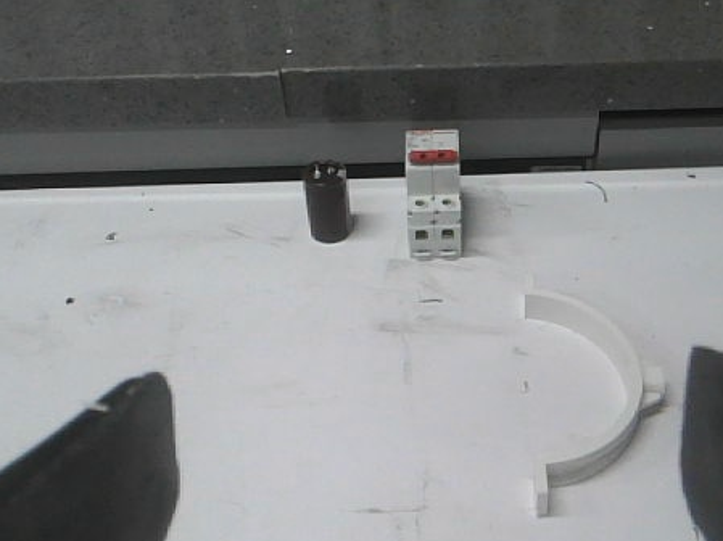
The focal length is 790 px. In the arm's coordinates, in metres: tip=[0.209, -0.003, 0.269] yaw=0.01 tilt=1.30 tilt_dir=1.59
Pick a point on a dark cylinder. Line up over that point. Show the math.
Dark cylinder: pixel (326, 194)
Going straight down, the gripper lands: below the image
Gap right in the image ≈ -0.079 m
Gap up in the image ≈ 0.351 m
Image right, in the arm's axes = (cos(yaw), sin(yaw)) = (cos(0.01), sin(0.01)) = (1.000, 0.010)
Image up, in the arm's axes = (-sin(yaw), cos(yaw)) = (-0.010, 1.000)
Move = gap right × image right + gap up × image up = -0.079 × (1.000, 0.010) + 0.351 × (-0.010, 1.000) = (-0.083, 0.350) m
New position = tip + move = (0.209, -0.003) + (-0.083, 0.350) = (0.126, 0.347) m
Length of the move = √((-0.083)² + 0.350²) = 0.360 m
Lined up to begin with (within 0.02 m)? 0.360 ≥ 0.02, so no
